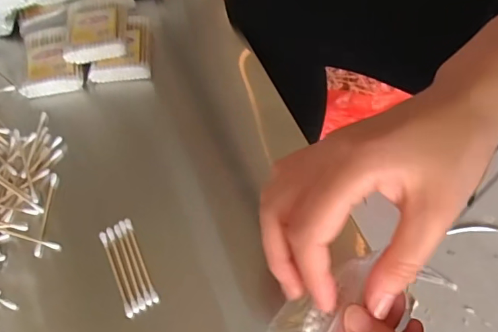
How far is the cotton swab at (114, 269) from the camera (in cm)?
33.9
